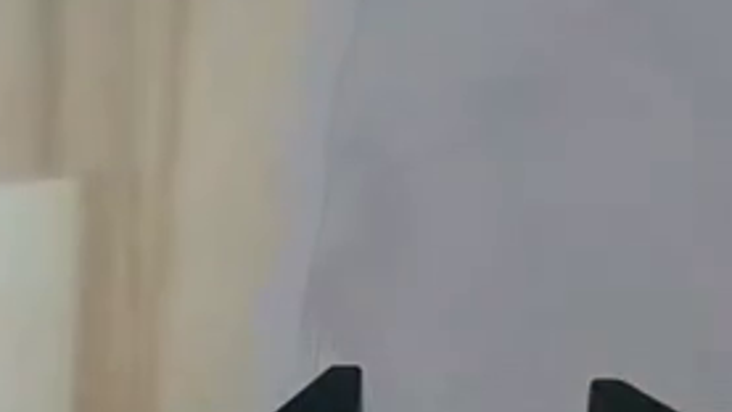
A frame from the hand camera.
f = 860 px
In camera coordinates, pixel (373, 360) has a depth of 17.0 centimeters.
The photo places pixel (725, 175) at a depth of 15.8 centimeters.
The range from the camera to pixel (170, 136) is 19.3 centimeters.
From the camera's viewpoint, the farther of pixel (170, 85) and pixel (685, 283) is pixel (170, 85).
